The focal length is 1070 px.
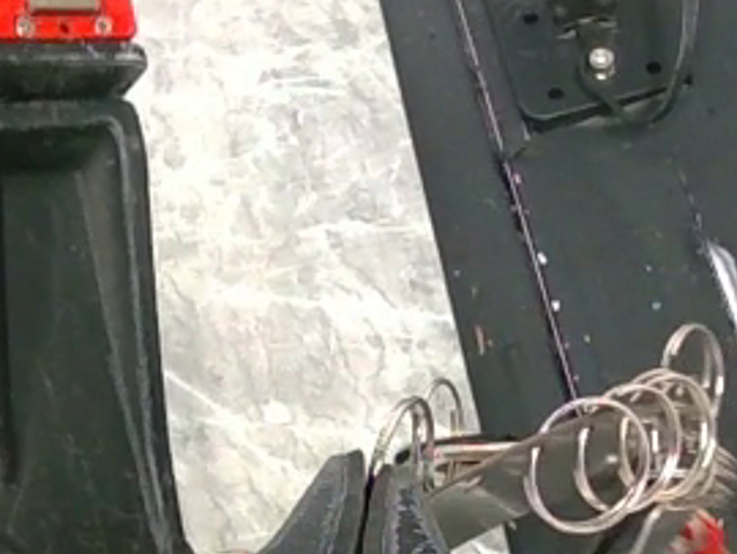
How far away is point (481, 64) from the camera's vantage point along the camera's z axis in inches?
17.88

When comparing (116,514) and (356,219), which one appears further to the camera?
(356,219)

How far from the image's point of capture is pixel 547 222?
414mm

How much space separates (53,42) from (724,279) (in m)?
0.30

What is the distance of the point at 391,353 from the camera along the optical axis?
40.4 cm

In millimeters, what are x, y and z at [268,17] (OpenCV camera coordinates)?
(-44, -116, 493)

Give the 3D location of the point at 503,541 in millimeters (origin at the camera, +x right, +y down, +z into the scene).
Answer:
(47, 92, 363)

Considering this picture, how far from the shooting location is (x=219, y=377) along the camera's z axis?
0.41m

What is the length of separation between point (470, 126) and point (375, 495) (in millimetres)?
332

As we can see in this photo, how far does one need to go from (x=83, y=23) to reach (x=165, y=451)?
0.06 metres

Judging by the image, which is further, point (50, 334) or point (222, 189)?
point (222, 189)

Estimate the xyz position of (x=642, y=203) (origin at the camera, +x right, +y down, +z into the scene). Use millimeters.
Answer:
(105, -28, 408)

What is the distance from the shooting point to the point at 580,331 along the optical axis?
0.39 meters

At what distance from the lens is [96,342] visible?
15.8cm

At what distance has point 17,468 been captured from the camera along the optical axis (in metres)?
0.15

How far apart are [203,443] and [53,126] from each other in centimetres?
26.9

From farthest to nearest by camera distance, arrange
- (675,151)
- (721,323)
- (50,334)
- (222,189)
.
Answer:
(222,189) → (675,151) → (721,323) → (50,334)

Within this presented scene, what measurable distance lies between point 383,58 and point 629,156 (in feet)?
0.39

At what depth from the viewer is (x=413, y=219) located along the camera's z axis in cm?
42.9

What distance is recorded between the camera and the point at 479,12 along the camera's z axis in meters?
0.46

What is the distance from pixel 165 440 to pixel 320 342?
253 mm

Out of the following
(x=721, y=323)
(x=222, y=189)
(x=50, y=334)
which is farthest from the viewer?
(x=222, y=189)
